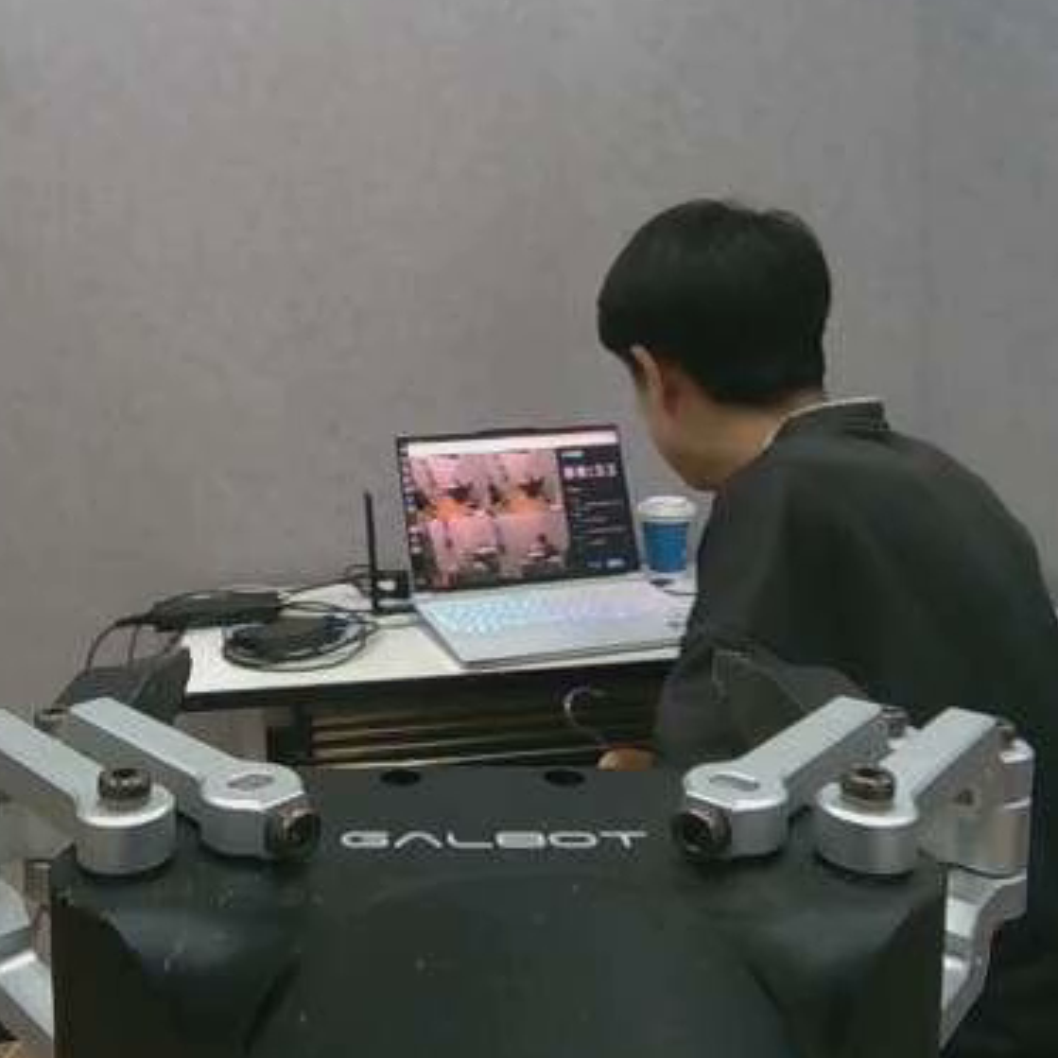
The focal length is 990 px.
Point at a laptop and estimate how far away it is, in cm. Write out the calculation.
Position in the image: (523, 557)
Opposite edges: (409, 557), (634, 531)
Span in pixels = √((634 − 409)² + (557 − 531)²) = 226 px
Real span ≈ 31.3 cm
Depth = focal length × real span ÷ span in pixels = 990 × 31.3 ÷ 226 = 137.1 cm
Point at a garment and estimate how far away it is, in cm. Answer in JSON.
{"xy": [863, 565], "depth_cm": 64.9}
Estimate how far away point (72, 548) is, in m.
1.408
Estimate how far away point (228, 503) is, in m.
1.432
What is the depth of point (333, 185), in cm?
143.0
